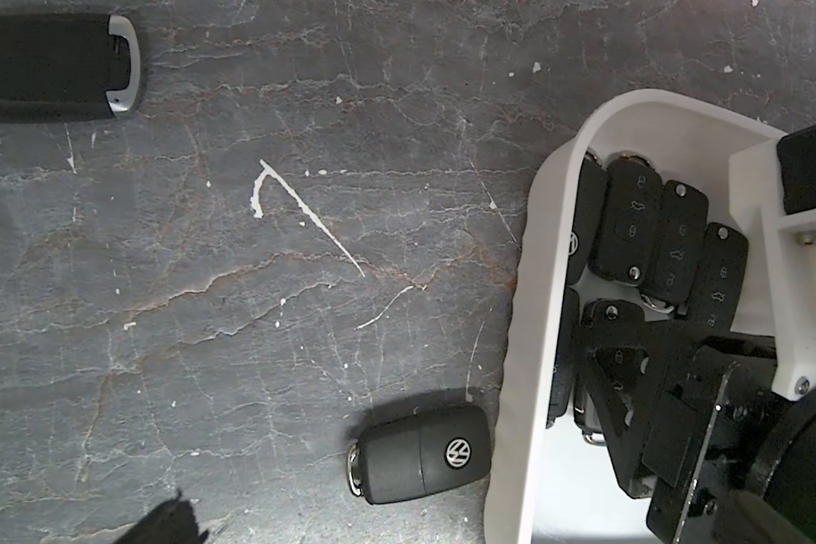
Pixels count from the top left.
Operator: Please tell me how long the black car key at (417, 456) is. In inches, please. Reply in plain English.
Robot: Judging from the image, the black car key at (417, 456) is about 2.7in long.
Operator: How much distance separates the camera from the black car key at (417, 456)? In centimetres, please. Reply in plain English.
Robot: In camera coordinates, the black car key at (417, 456) has a depth of 24.8cm.
